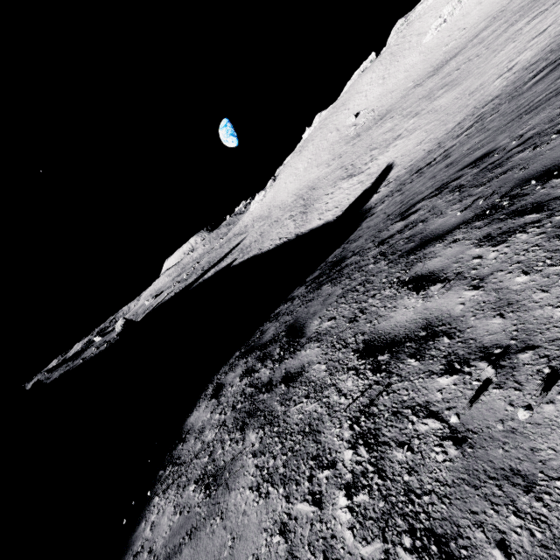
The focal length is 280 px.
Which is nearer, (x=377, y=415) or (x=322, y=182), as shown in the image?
(x=377, y=415)

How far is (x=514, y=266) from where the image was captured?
2.36 meters

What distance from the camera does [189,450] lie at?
3984 millimetres

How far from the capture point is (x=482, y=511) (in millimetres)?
1257

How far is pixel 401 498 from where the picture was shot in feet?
5.06

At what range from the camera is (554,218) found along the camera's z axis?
2.52 meters

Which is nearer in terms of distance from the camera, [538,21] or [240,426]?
[240,426]

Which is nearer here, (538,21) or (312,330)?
(312,330)

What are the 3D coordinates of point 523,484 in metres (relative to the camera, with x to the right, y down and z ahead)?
(1.07, 0.90, 1.23)

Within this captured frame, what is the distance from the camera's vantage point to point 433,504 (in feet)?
4.63

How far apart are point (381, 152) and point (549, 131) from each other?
117 feet

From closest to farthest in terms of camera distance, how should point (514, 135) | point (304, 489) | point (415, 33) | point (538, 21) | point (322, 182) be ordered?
point (304, 489) → point (514, 135) → point (538, 21) → point (322, 182) → point (415, 33)

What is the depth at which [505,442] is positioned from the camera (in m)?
1.41

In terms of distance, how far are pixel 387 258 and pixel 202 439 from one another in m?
4.10

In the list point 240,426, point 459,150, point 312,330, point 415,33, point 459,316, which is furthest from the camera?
point 415,33

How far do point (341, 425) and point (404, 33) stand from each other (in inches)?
3459

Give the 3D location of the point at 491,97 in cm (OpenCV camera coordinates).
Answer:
(1345, -1162, 1783)

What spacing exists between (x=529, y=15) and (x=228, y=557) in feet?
138

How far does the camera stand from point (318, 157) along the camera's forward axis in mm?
65500

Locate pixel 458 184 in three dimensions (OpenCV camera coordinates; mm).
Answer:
(3722, -1993, 5824)

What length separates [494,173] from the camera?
15.3 feet

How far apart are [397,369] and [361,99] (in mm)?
76570

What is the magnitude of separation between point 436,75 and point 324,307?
51864 mm
